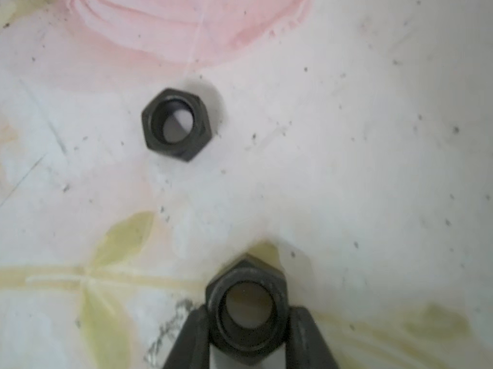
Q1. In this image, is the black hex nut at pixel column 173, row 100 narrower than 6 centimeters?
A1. Yes.

